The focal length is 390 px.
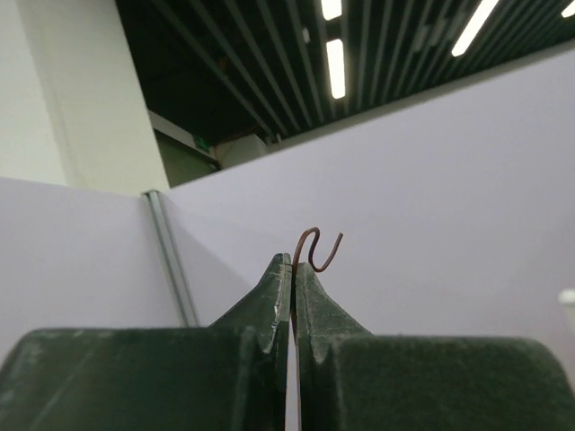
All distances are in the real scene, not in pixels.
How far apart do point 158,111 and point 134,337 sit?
3.21 metres

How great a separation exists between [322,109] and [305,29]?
1.32 meters

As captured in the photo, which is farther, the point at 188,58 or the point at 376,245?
the point at 188,58

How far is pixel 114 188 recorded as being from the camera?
1.10 metres

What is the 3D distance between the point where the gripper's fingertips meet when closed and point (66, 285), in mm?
469

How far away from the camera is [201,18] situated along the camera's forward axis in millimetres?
2141

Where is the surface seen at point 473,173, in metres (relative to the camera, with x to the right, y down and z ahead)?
(0.341, -0.077, 0.703)

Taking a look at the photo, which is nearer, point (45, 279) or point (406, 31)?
point (45, 279)

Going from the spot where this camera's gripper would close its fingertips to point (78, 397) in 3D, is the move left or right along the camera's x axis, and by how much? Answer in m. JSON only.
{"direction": "left", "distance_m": 0.020}

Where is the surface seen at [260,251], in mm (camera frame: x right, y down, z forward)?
(-51, 70, 754)

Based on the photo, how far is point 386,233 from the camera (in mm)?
724

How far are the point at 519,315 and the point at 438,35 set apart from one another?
2991mm

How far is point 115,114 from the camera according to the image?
126.0 centimetres

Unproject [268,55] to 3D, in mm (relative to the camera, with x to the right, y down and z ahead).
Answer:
(-135, -1123, 2726)

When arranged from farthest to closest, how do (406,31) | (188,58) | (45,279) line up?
(406,31), (188,58), (45,279)

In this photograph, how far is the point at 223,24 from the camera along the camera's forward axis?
228.1cm

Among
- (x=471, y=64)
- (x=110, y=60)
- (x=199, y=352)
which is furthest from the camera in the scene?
(x=471, y=64)

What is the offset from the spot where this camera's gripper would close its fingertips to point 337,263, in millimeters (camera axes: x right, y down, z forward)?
(92, 71, 586)

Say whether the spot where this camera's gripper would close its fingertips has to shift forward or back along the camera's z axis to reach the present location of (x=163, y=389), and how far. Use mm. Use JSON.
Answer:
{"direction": "back", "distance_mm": 117}

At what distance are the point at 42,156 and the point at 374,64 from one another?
2843 mm

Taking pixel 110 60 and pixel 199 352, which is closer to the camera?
pixel 199 352

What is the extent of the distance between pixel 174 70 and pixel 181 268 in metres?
2.13

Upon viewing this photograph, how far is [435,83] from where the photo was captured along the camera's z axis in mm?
3861

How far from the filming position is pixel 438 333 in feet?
2.31

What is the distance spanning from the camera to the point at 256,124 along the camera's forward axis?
370.4 cm

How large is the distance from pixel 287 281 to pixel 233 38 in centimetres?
258.7

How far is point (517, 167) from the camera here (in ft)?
2.27
